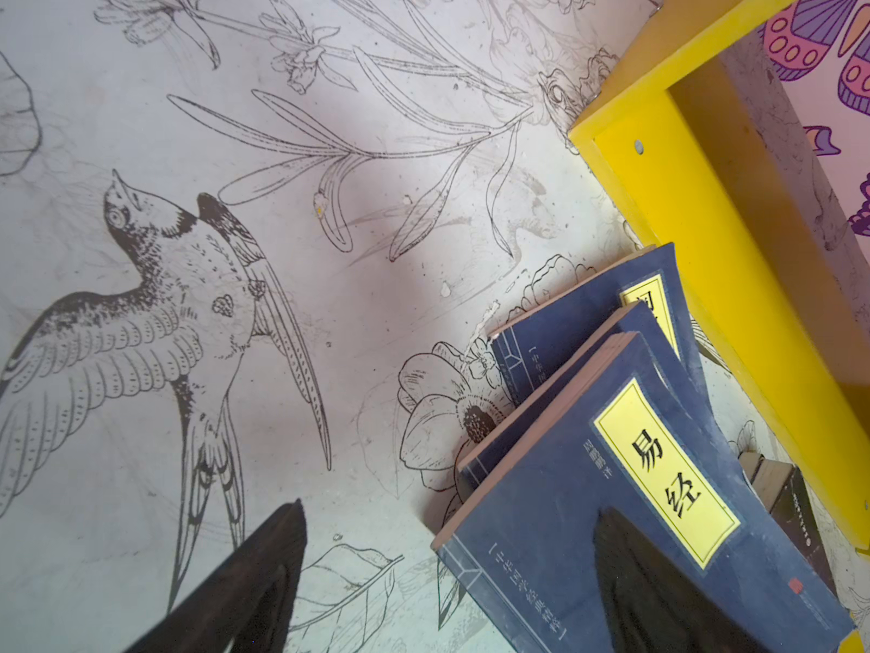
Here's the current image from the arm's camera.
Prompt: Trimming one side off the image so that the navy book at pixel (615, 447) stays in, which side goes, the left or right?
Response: left

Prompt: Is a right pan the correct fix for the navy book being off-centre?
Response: yes

